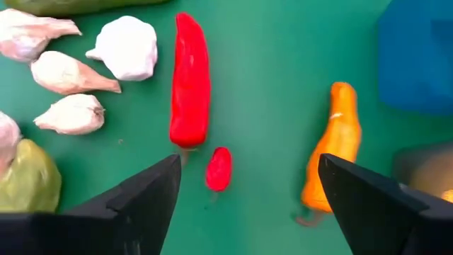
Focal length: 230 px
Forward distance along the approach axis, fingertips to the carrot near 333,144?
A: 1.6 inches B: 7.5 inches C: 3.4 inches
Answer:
C
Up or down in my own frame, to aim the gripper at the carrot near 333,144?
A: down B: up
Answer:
A
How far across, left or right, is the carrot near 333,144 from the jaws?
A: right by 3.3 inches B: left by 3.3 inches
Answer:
A
